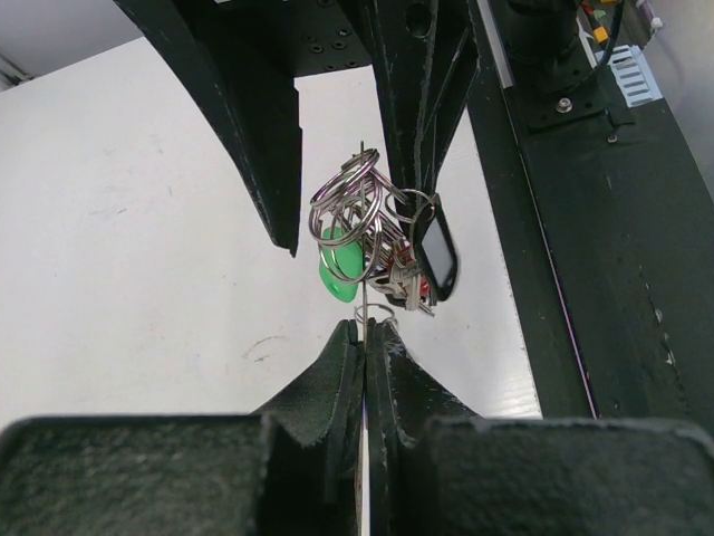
How far from the camera would you say point (225, 239) is? Round it. 51 centimeters.
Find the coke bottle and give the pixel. Not found.
I want to know how far the green key is from the camera. Round it. 17 centimeters.
How far off is point (444, 180) from whoever took this picture? Round it. 45 centimeters.
I need the depth offset of the black-headed key at (438, 251) relative to point (572, 479), please. Round it. 13 centimeters.
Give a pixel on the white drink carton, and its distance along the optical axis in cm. Not visible.
